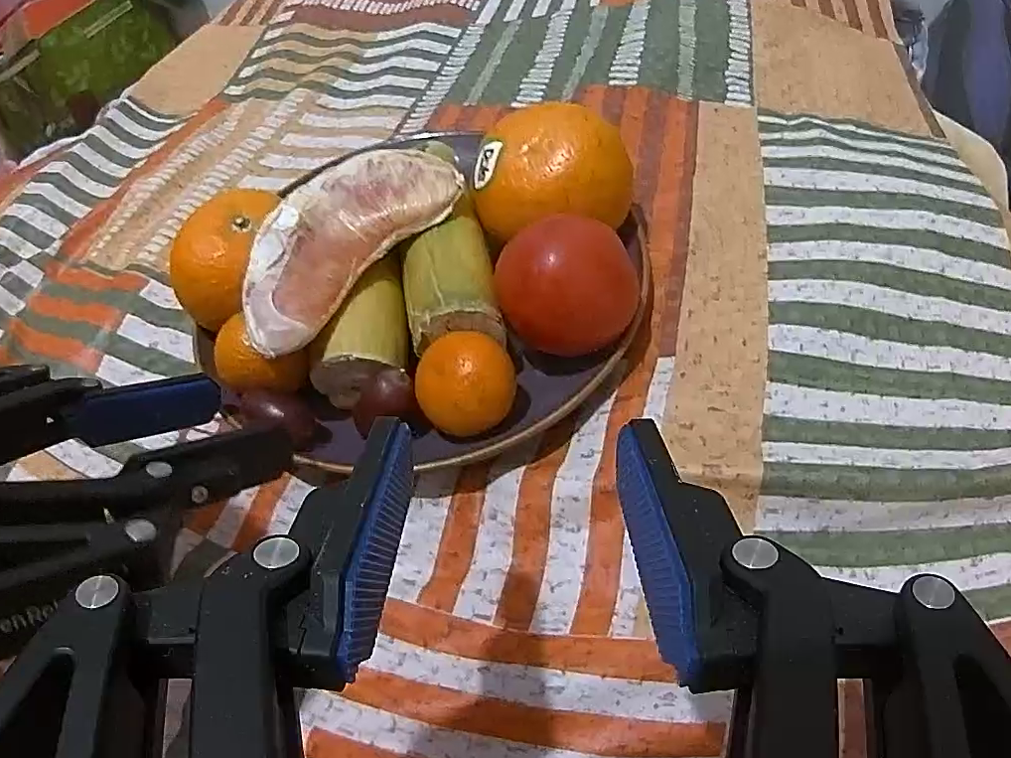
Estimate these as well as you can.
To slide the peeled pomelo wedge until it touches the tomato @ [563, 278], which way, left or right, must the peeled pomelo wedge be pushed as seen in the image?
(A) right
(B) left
A

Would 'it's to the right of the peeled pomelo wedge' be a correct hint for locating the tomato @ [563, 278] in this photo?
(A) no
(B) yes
B

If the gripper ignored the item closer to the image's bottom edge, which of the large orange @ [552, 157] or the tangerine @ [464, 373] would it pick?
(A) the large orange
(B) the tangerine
A

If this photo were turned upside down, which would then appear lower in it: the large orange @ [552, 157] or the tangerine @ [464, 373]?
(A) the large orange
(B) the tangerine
A

